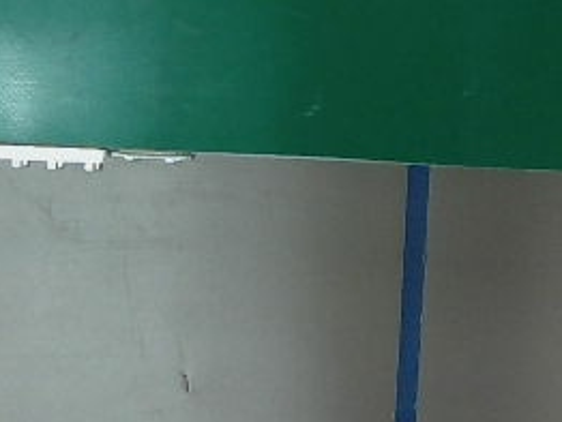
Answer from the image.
From the camera's viewpoint, the closer of pixel x=389, y=198 and pixel x=487, y=48 is pixel x=487, y=48.
The actual distance between pixel x=389, y=198 and pixel x=211, y=388 is close to 12 centimeters.
Seen from the camera, pixel x=468, y=65 lies at a depth of 38 centimeters.
The distance from the camera to pixel x=406, y=337 is 47 centimeters.
The distance between the lens and pixel x=211, y=388 is 48 centimeters.
